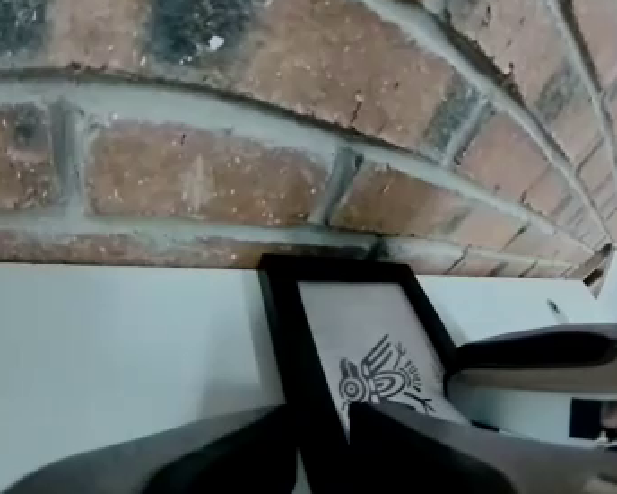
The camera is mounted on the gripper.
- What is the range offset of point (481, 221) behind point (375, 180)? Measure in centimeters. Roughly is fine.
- 7 centimetres
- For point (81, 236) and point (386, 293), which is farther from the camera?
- point (386, 293)
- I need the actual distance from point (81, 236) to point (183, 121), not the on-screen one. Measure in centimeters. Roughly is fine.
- 7 centimetres
